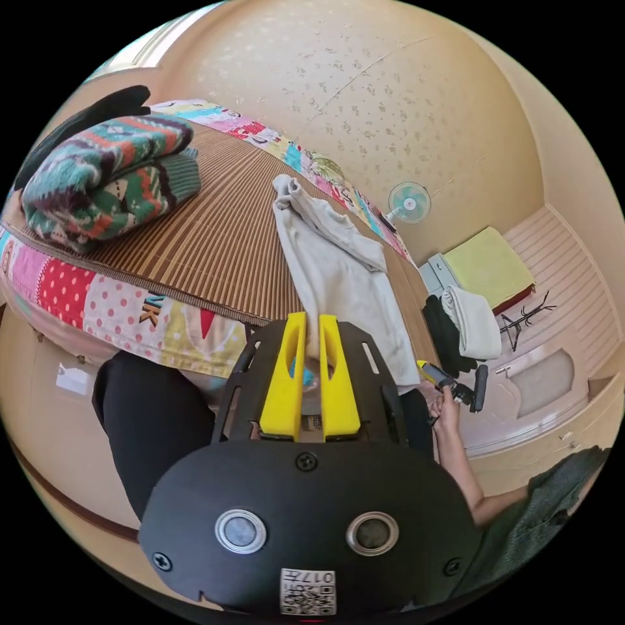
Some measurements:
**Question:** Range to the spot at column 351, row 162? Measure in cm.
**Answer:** Approx. 139.0 cm.

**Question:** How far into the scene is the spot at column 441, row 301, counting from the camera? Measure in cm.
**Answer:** Approx. 92.4 cm.

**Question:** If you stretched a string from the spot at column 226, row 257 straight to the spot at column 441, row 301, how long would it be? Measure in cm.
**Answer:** Approx. 109.6 cm.

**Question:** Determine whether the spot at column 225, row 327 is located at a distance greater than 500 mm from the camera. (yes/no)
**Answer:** No.

